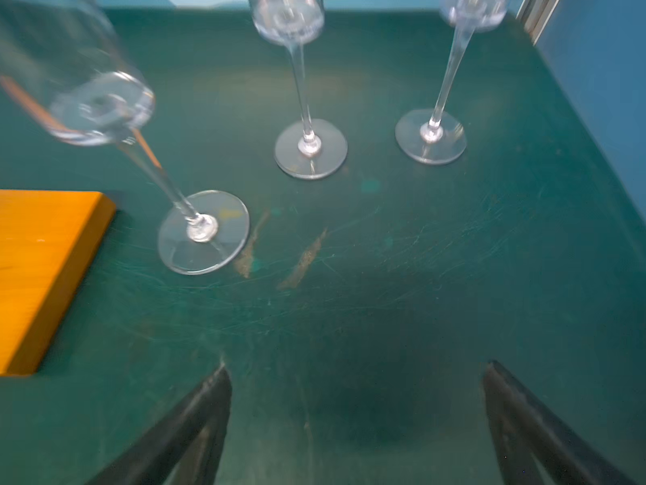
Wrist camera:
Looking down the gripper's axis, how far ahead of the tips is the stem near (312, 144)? 0.207 m.
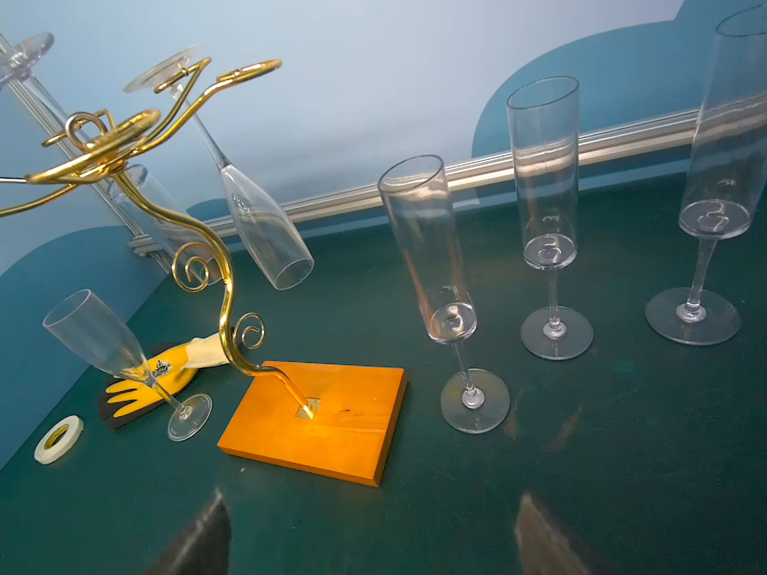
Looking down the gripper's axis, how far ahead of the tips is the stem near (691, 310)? 0.266 m.
